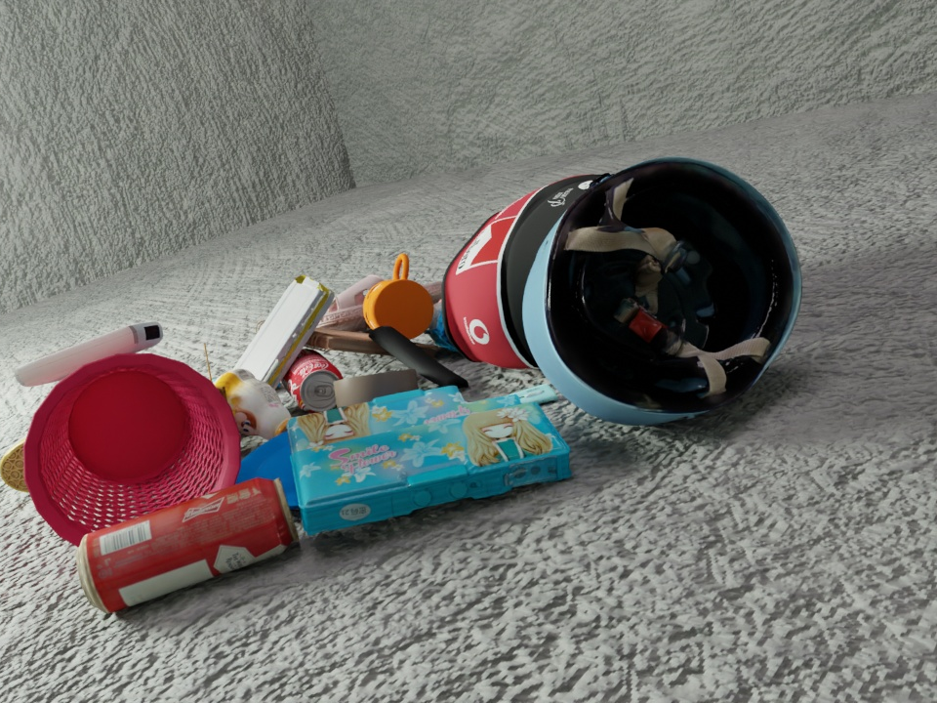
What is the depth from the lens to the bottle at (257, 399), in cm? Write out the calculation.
Edges: (235, 368), (272, 437)
Real size across the line of sight ≈ 8.8 cm
Size in the image = √((272 − 235)² + (437 − 368)²) = 78 px
Focal length ≈ 900 px
Depth = focal length × real size / size in the image = 900 × 8.8 / 78 = 101.5 cm
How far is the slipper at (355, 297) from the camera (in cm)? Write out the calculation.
Edges: (330, 329), (440, 280)
Real size across the line of sight ≈ 18.4 cm
Size in the image = √((440 − 330)² + (329 − 280)²) = 120 px
Depth = focal length × real size / size in the image = 900 × 18.4 / 120 = 138.0 cm
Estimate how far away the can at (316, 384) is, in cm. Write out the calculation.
Edges: (286, 373), (335, 405)
Real size across the line of sight ≈ 7.1 cm
Size in the image = √((335 − 286)² + (405 − 373)²) = 59 px
Depth = focal length × real size / size in the image = 900 × 7.1 / 59 = 108.3 cm
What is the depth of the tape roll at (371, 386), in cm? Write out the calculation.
Edges: (334, 394), (418, 376)
Real size across the line of sight ≈ 9.6 cm
Size in the image = √((418 − 334)² + (394 − 376)²) = 86 px
Depth = focal length × real size / size in the image = 900 × 9.6 / 86 = 100.5 cm
